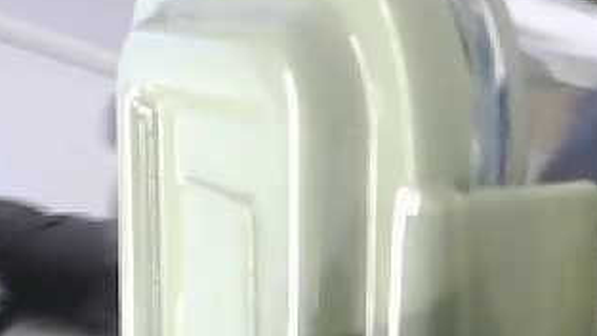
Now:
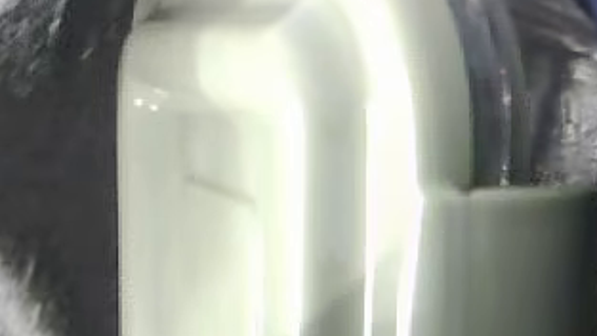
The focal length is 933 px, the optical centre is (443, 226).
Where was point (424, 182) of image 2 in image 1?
moved
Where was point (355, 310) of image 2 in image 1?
moved
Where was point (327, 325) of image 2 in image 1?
moved
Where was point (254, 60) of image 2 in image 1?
moved
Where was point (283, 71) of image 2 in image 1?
moved
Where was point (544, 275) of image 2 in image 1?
moved
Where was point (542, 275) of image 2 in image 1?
moved
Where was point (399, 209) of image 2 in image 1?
moved
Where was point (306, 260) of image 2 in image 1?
moved
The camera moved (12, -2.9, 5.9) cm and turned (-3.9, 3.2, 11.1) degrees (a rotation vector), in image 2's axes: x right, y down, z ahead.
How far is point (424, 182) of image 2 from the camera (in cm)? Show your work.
Match in image 1: it moved, so can't triangulate
Estimated depth ~ 9.1 cm
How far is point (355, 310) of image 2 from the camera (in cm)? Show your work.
Match in image 1: it moved, so can't triangulate
Estimated depth ~ 9.7 cm
